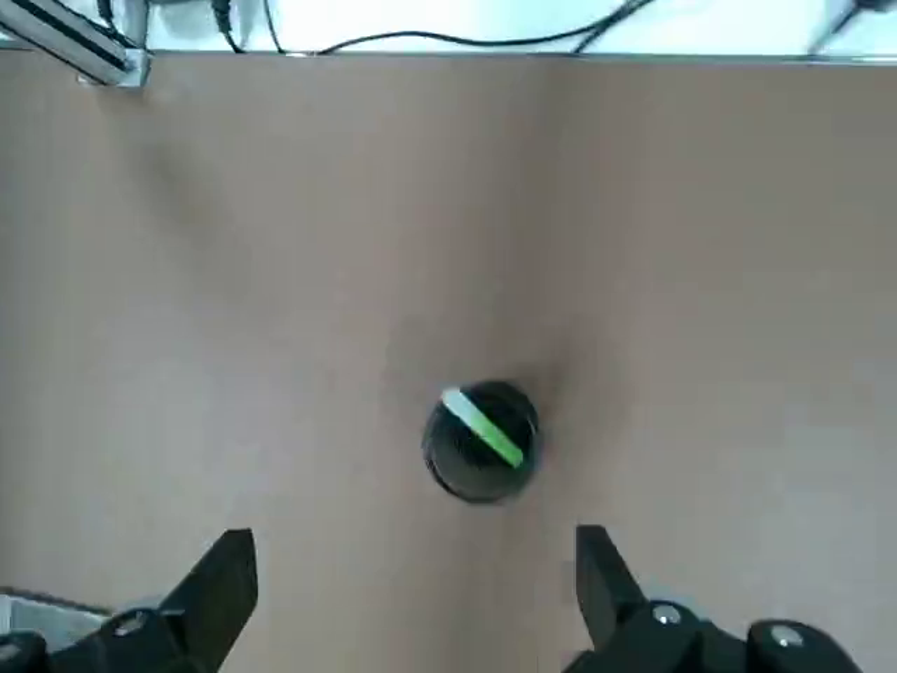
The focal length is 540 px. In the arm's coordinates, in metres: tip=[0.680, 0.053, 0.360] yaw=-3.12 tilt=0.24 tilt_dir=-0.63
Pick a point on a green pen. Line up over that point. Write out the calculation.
Green pen: at (484, 426)
Spot straight below the gripper: (512, 411)
Error right in the picture ≈ -0.017 m
Error up in the picture ≈ -0.008 m
Picture right, in the arm's axes = (cos(yaw), sin(yaw)) = (cos(-3.12), sin(-3.12)) = (-1.000, -0.022)
Picture up, in the arm's axes = (-sin(yaw), cos(yaw)) = (0.022, -1.000)
Move = error right · picture right + error up · picture up = -0.017 · (-1.000, -0.022) + (-0.008) · (0.022, -1.000) = (0.017, 0.008) m
Target = tip + move = (0.680, 0.053) + (0.017, 0.008) = (0.697, 0.061) m
Distance to move = √(0.017² + 0.008²) = 0.019 m
Lined up before the move (within 0.02 m)? 0.019 < 0.02, so yes
